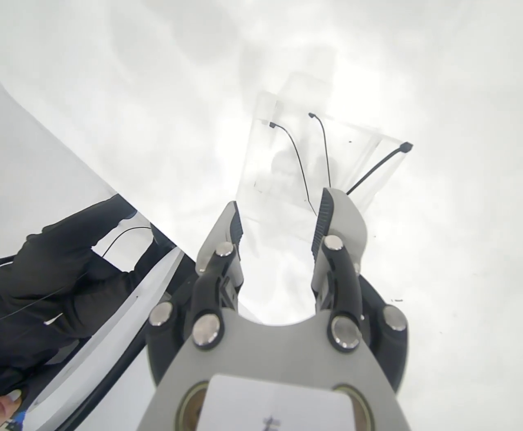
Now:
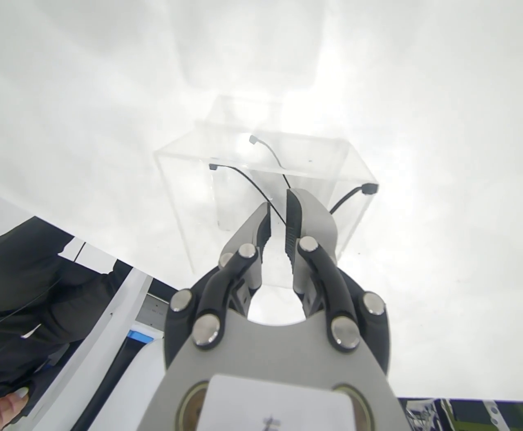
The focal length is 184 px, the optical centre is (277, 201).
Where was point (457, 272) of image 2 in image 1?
[472, 264]
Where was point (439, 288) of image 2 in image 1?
[455, 283]
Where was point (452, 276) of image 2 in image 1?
[467, 267]
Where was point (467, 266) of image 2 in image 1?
[481, 256]
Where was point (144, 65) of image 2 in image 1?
[225, 72]
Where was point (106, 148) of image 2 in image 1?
[182, 132]
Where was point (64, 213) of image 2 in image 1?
[133, 187]
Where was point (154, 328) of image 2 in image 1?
hidden
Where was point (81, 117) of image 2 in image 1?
[172, 108]
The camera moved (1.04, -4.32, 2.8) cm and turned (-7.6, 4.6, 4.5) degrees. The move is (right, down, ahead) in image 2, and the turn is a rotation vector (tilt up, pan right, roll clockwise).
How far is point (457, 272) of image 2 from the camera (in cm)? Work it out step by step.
In image 1: (472, 264)
Lens distortion: small
With the camera's turn undone = (472, 264) rotated by (7.6, -4.6, -4.5) degrees = (441, 221)
Parallax in y = 221 - 272 = -51 px
Pixels from centre = 221 - 201 = 20 px
Depth = (focal length * move down - pixels from centre * move ahead) / parallax = (184 * (-4.32) - 20 * 2.8) / (-51) = (-794.88 - 56) / (-51) = -850.88 / (-51) = 16.7 cm
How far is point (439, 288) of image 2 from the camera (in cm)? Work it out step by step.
In image 1: (455, 283)
Lens distortion: small
With the camera's turn undone = (455, 283) rotated by (7.6, -4.6, -4.5) degrees = (426, 239)
Parallax in y = 239 - 288 = -49 px
Pixels from centre = 239 - 201 = 38 px
Depth = (focal length * move down - pixels from centre * move ahead) / parallax = (184 * (-4.32) - 38 * 2.8) / (-49) = (-794.88 - 106.4) / (-49) = -901.28 / (-49) = 18.4 cm
